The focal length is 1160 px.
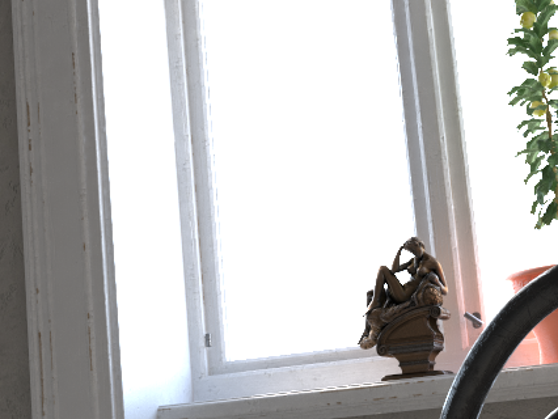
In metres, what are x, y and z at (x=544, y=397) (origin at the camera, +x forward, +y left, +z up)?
(2.47, -0.58, -0.41)

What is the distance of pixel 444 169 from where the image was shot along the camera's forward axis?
9.14ft

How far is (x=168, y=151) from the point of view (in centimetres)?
300

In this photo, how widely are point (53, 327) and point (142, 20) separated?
0.83m

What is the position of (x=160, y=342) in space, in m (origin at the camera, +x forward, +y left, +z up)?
(2.80, 0.28, -0.32)

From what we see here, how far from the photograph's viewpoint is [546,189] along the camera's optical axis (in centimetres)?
255

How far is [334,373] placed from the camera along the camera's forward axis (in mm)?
2805

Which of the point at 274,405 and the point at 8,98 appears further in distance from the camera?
the point at 8,98

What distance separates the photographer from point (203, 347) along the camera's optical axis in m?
2.94

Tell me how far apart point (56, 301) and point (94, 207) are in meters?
0.23

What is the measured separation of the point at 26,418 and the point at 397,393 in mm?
841

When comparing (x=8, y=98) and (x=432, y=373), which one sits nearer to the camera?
(x=432, y=373)

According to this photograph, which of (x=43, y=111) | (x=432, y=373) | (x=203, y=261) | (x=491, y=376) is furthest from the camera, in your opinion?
(x=203, y=261)

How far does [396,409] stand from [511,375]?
0.91 feet

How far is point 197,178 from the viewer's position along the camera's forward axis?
304 centimetres

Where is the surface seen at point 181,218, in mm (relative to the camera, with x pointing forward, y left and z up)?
(3011, 249, -23)

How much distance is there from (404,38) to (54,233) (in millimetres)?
977

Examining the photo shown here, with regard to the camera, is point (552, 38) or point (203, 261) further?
point (203, 261)

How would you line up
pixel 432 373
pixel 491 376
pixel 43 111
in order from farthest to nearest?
pixel 43 111 → pixel 432 373 → pixel 491 376

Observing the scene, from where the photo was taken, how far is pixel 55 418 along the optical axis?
8.54 ft

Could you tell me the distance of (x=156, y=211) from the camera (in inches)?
113

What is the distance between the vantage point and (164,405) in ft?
8.97

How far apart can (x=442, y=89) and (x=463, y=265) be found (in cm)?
44
